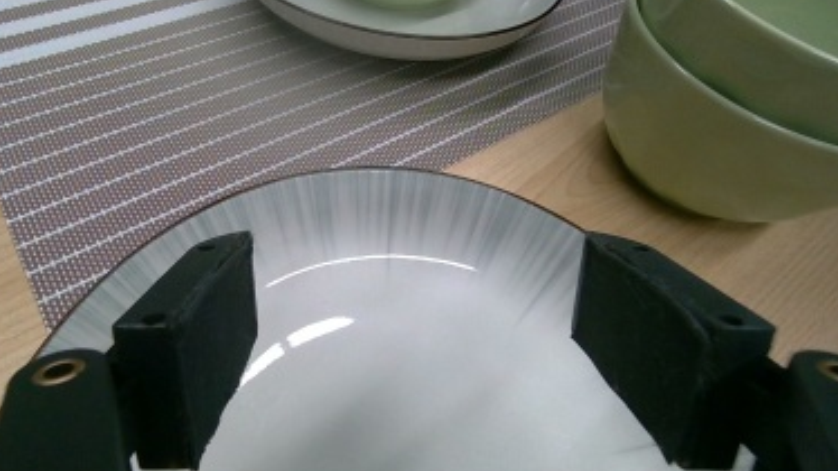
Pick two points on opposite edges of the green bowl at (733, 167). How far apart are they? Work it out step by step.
Actual size ≈ 8.7 cm
Edges: (610, 63), (803, 212)
Size in the image = √((803 - 610)² + (212 - 63)²) = 244 px
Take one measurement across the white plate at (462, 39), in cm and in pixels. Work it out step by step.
Actual size ≈ 13.1 cm
Edges: (274, 13), (547, 13)
Size in the image = 547 - 274 = 273 px
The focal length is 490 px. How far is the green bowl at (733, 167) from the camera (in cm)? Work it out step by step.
Depth = focal length × actual size / size in the image = 490 × 8.7 / 244 = 17.5 cm
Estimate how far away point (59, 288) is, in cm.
16.4
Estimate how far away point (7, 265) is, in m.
0.166
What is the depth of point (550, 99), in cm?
24.3
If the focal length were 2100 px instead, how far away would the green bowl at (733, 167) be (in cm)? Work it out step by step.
Depth = focal length × actual size / size in the image = 2100 × 8.7 / 244 = 74.9 cm
